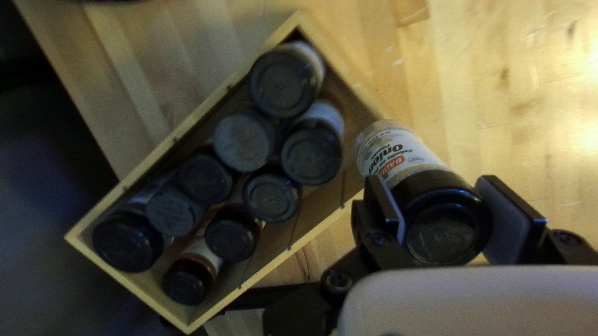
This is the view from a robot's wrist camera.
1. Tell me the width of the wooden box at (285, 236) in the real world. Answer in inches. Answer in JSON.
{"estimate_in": 5.7}
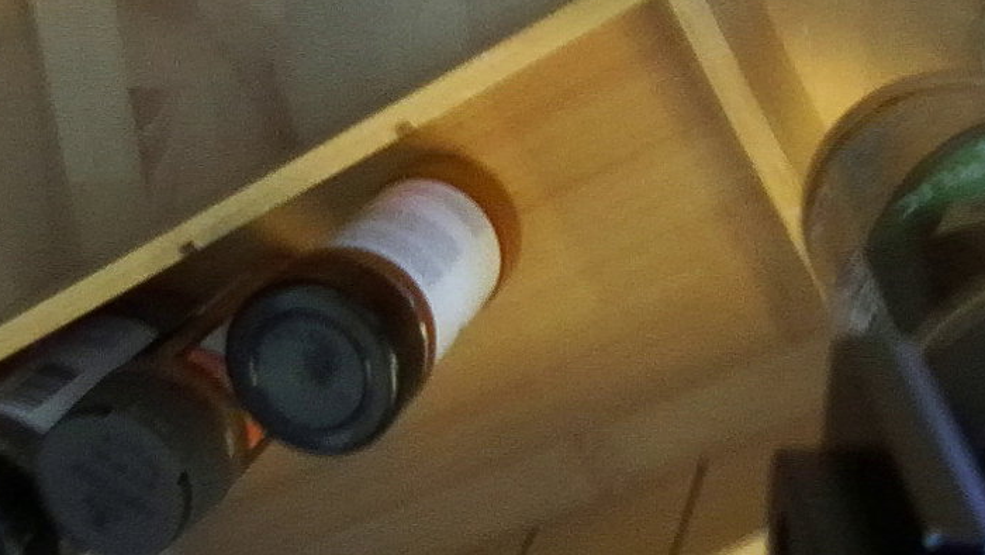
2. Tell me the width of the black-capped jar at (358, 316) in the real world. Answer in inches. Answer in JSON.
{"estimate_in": 1.6}
